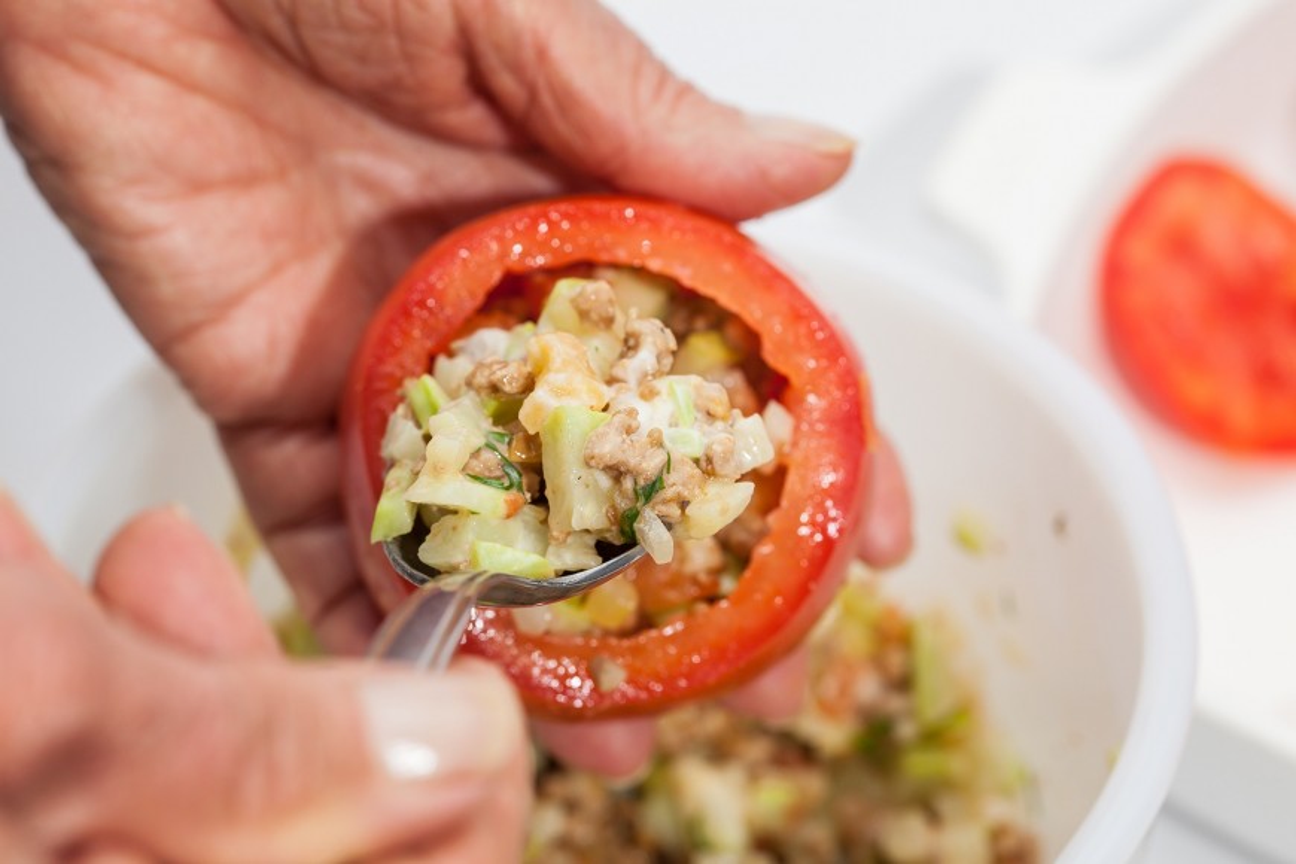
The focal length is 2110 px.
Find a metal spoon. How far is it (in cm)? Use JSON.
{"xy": [456, 601], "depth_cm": 27.8}
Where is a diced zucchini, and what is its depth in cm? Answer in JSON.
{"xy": [481, 528], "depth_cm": 30.3}
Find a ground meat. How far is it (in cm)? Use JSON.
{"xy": [626, 449], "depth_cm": 29.6}
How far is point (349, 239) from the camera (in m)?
0.399
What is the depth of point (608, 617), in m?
0.336
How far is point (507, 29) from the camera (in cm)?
35.7
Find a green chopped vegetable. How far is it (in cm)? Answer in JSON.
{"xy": [572, 471], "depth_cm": 30.1}
